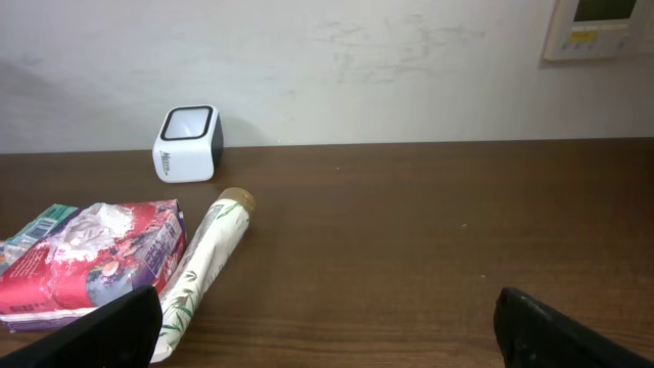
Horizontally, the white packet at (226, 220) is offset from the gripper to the left.
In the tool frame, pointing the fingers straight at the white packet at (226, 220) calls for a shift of 0.104 metres left and 0.110 metres down.
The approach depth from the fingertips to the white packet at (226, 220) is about 0.228 metres.
